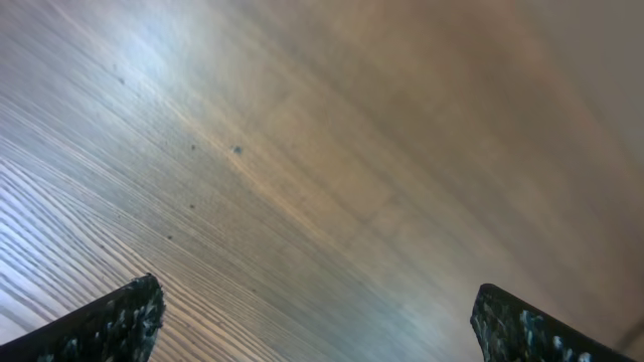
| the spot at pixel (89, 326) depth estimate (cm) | 7 |
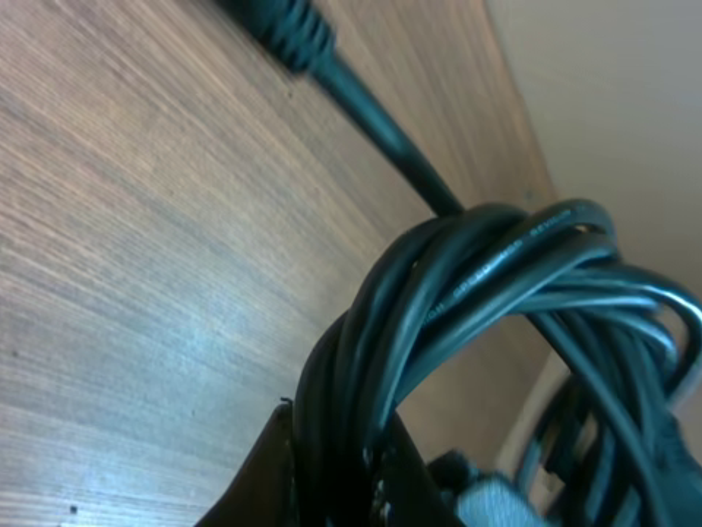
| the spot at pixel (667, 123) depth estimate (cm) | 47 |
